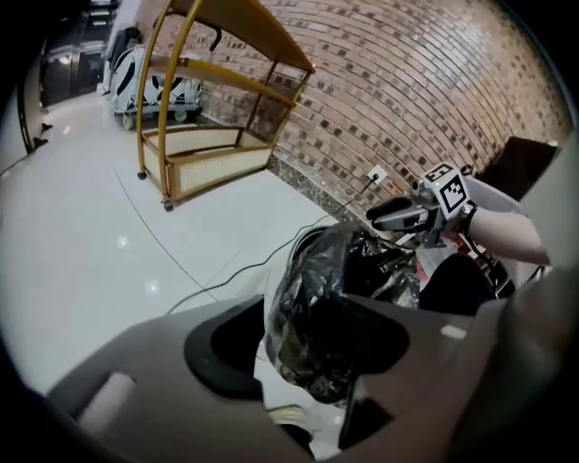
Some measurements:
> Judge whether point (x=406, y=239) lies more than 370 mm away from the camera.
Yep.
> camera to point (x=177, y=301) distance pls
266 mm.
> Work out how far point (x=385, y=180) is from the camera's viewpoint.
691 mm.
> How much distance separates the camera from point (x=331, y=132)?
672 mm.
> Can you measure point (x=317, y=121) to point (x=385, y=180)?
527 mm.
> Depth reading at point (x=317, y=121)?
666 mm.
